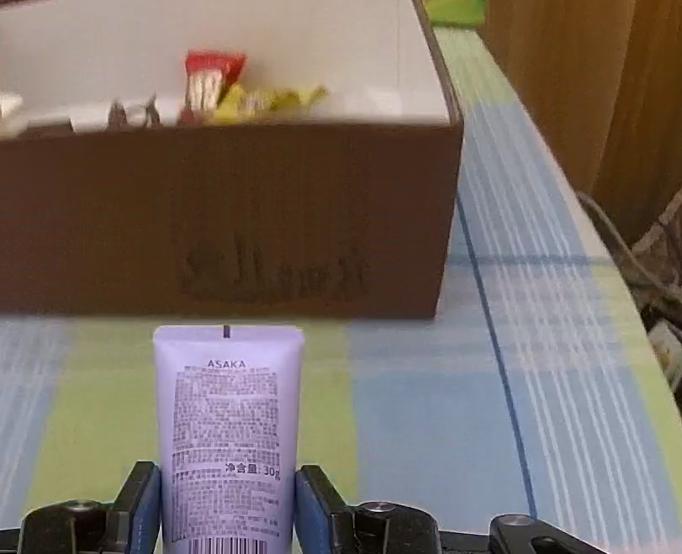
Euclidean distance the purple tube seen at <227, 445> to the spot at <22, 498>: 16.9 cm
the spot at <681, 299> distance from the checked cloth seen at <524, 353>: 54.8 cm
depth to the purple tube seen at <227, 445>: 13.7 cm
